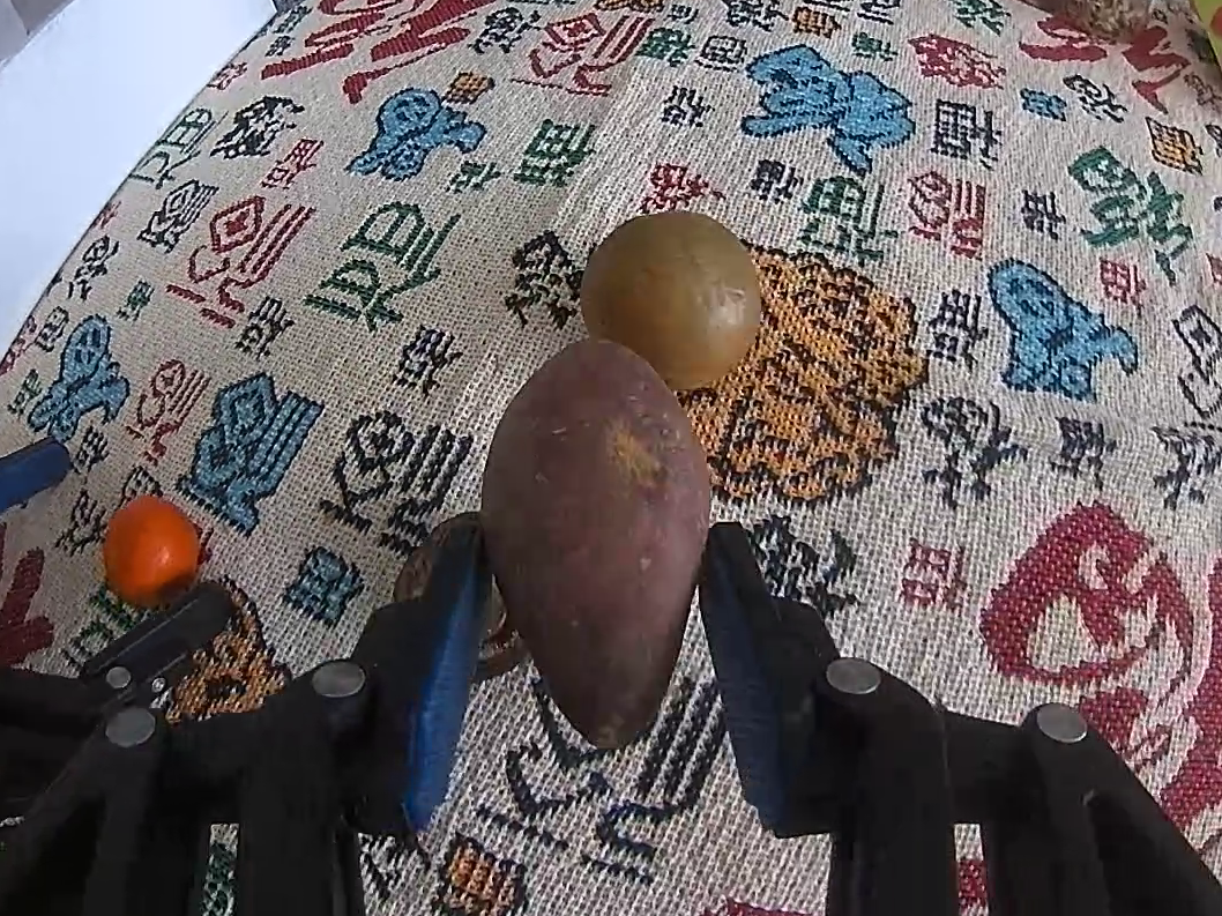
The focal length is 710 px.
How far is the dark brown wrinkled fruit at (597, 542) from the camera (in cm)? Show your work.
True size ≈ 3.4 cm
Opposite edges: (481, 516), (697, 566)
Apparent size = √((697 − 481)² + (566 − 516)²) = 222 px
Distance = focal length × true size / apparent size = 710 × 3.4 / 222 = 10.9 cm
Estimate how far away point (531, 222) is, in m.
0.250
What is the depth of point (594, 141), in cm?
26.8
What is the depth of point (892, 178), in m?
0.242
